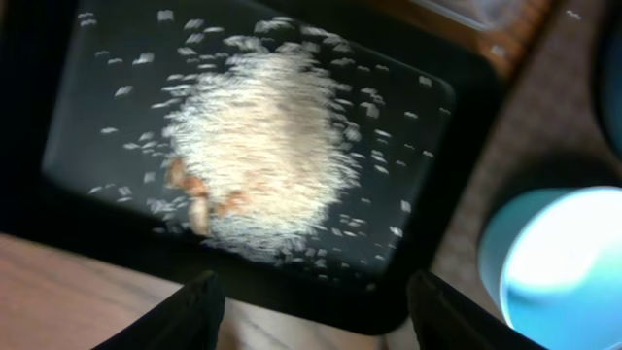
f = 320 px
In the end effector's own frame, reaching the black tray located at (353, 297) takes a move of 0.030 m to the right, 0.115 m down and 0.102 m forward.
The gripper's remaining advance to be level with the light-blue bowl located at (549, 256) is 0.125 m.
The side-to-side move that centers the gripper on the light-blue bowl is 0.188 m to the right.
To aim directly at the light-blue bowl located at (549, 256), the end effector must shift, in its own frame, down.
